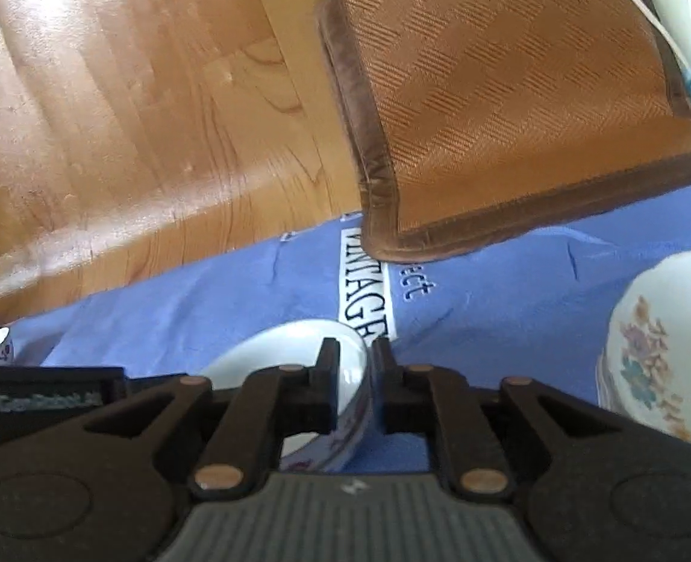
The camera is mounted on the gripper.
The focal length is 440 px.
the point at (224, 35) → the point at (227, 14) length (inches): 1
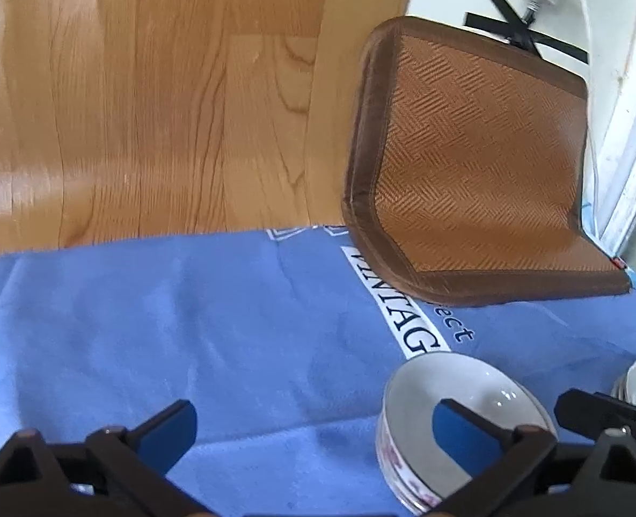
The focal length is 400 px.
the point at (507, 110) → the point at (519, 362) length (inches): 12
